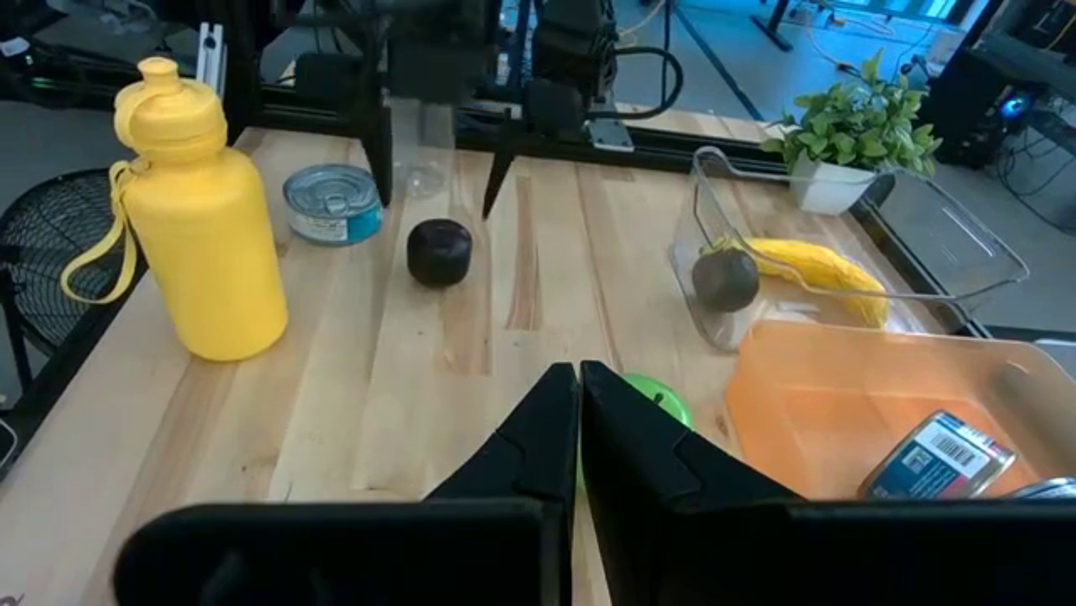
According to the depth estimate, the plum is 17 inches from the camera.
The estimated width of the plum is 2 inches.
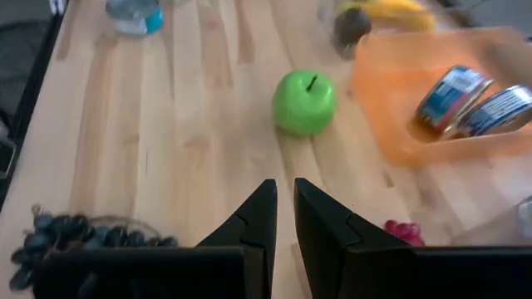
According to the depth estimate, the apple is 12 inches from the camera.
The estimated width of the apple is 3 inches.
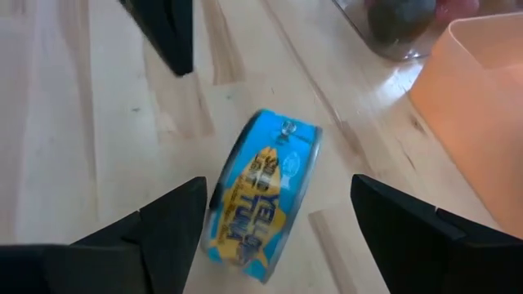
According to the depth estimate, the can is 4 inches from the camera.
